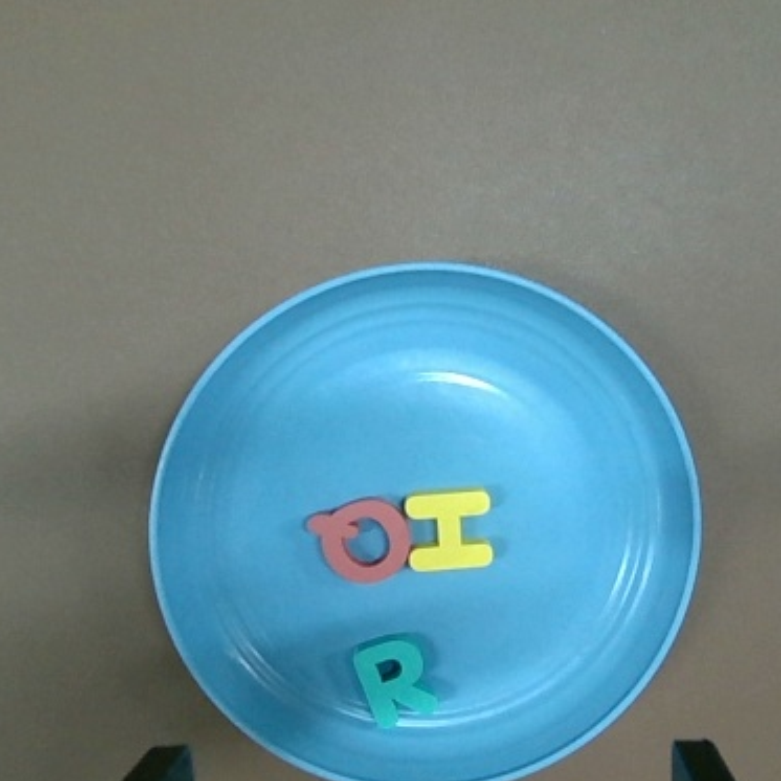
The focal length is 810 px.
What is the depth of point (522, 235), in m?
0.301
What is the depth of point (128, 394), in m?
0.295
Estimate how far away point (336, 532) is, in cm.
30.0
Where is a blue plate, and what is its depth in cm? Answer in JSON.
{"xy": [396, 382], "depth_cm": 29.9}
